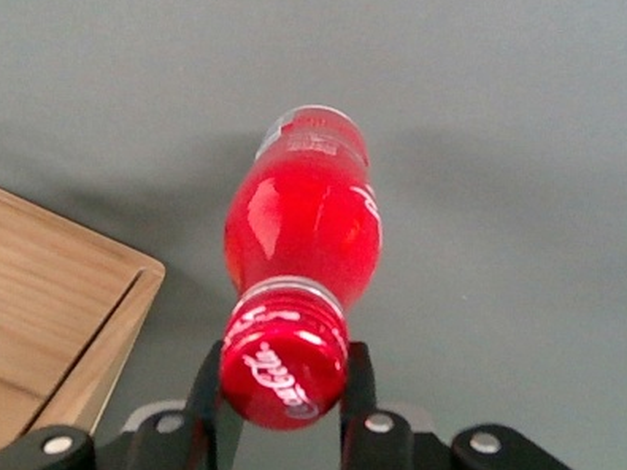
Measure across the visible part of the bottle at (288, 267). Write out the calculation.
True size ≈ 4.5 cm
Endpoints: (228, 266), (374, 270)
Apparent size = √((374 − 228)² + (270 − 266)²) = 146 px
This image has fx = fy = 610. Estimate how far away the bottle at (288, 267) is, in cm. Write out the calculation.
Depth = focal length × true size ÷ apparent size = 610 × 4.5 ÷ 146 = 18.8 cm
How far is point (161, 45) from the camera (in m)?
0.401
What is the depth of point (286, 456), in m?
0.495
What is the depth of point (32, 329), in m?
0.316
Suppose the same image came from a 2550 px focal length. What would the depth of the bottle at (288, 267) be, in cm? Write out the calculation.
Depth = focal length × true size ÷ apparent size = 2550 × 4.5 ÷ 146 = 78.6 cm
